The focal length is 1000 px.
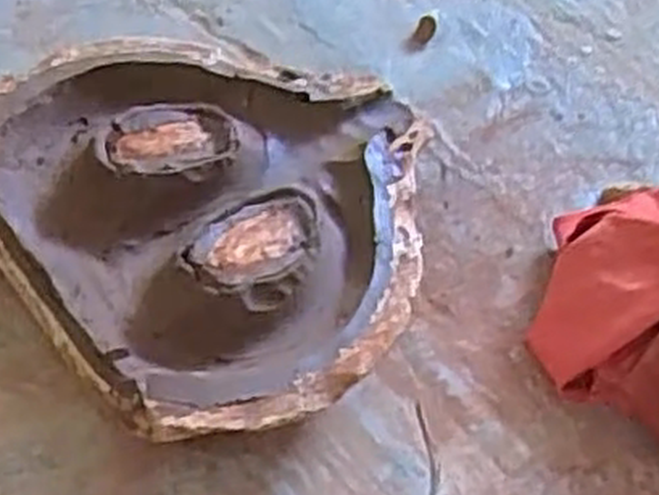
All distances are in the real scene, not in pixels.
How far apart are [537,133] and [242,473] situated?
31.5cm

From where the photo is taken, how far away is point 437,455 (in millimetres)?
545

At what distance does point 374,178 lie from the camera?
591 millimetres

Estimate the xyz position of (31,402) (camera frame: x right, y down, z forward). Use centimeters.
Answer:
(-16.2, 8.4, 53.3)

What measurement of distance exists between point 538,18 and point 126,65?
317 millimetres

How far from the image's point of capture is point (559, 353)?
1.890 ft

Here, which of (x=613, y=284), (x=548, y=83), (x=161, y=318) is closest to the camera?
(x=161, y=318)

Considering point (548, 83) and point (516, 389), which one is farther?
point (548, 83)

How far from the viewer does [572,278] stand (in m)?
0.59

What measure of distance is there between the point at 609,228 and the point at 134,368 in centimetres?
28.4

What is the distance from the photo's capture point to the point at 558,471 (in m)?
0.55

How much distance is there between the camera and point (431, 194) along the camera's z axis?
0.65 meters

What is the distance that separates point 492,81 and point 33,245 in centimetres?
34.9

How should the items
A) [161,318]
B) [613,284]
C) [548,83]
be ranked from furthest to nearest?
[548,83], [613,284], [161,318]

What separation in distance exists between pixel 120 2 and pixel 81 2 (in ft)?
0.09

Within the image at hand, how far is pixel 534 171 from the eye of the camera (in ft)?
2.19

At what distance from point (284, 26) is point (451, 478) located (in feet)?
1.11

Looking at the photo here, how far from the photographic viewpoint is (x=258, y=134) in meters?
0.61

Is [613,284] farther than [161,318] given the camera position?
Yes

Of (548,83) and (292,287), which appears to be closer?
(292,287)

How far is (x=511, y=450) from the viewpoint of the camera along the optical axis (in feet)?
1.81

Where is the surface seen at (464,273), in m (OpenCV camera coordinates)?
(0.082, 0.016, 0.618)

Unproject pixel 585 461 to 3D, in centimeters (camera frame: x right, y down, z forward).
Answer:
(13.6, 11.4, 55.1)
